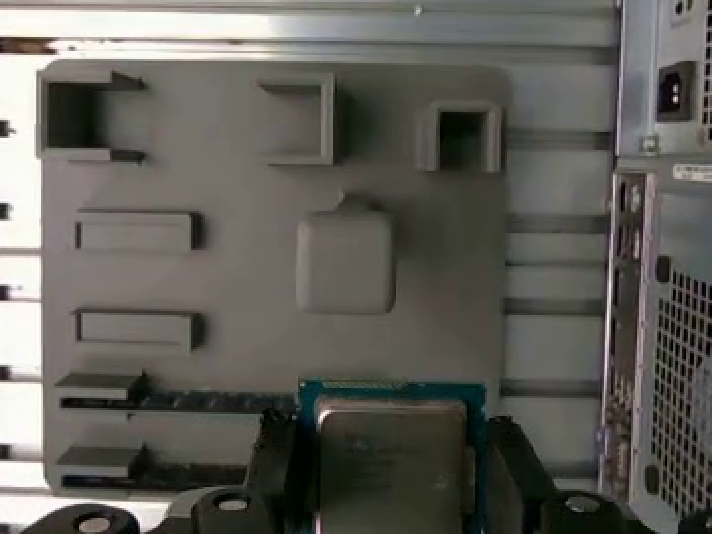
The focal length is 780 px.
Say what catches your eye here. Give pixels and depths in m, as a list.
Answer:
- cpu [387,475]: 0.158 m
- grey fixture plate [225,166]: 0.363 m

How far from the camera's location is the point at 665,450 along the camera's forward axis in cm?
29.6

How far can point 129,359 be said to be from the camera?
376 millimetres

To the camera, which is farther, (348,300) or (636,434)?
(636,434)

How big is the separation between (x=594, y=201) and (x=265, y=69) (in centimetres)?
16.7

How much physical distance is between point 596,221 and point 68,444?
0.901 feet

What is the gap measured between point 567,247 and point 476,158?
6.4 cm

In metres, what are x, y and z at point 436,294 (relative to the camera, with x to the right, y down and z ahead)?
(0.038, 0.012, 0.369)

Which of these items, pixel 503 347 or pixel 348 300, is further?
pixel 503 347

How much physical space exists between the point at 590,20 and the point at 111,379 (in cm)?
27.9

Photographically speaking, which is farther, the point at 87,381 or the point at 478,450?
the point at 87,381

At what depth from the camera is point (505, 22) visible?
0.357 m

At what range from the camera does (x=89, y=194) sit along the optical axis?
36.7cm

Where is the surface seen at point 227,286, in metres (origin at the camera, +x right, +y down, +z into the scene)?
(-0.060, 0.009, 0.371)

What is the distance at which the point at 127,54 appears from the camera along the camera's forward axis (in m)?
0.366

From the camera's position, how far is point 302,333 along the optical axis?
1.224ft

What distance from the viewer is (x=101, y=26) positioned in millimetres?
364

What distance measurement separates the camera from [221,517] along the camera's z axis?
0.109 m
